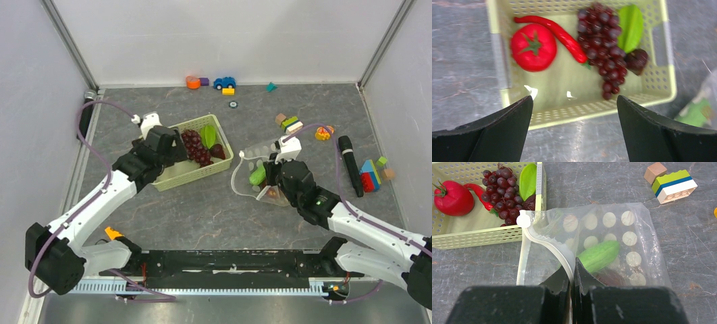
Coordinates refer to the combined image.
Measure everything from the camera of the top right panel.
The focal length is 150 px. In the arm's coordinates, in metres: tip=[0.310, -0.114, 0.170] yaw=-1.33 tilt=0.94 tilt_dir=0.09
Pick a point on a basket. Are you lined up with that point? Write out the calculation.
Basket: pixel (501, 64)
Spot straight below the gripper: (560, 93)
Error right in the picture ≈ -0.090 m
Error up in the picture ≈ 0.045 m
Picture right, in the arm's axes = (cos(yaw), sin(yaw)) = (cos(-1.33), sin(-1.33)) = (0.238, -0.971)
Picture up, in the arm's axes = (-sin(yaw), cos(yaw)) = (0.971, 0.238)
Move = error right × picture right + error up × picture up = -0.090 × (0.238, -0.971) + 0.045 × (0.971, 0.238) = (0.022, 0.098) m
Goal = tip + move = (0.310, -0.114) + (0.022, 0.098) = (0.332, -0.016) m
Distance to move = √(0.022² + 0.098²) = 0.100 m
Lined up (within 0.02 m)? 0.100 ≥ 0.02, so no
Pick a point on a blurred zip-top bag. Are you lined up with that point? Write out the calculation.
Blurred zip-top bag: pixel (701, 105)
Spot straight below the gripper: (560, 93)
Error right in the picture ≈ 0.314 m
Error up in the picture ≈ -0.031 m
Picture right, in the arm's axes = (cos(yaw), sin(yaw)) = (cos(-1.33), sin(-1.33)) = (0.238, -0.971)
Picture up, in the arm's axes = (-sin(yaw), cos(yaw)) = (0.971, 0.238)
Move = error right × picture right + error up × picture up = 0.314 × (0.238, -0.971) + (-0.031) × (0.971, 0.238) = (0.045, -0.312) m
Goal = tip + move = (0.310, -0.114) + (0.045, -0.312) = (0.355, -0.426) m
Distance to move = √(0.045² + (-0.312)²) = 0.315 m
Lined up (within 0.02 m)? 0.315 ≥ 0.02, so no
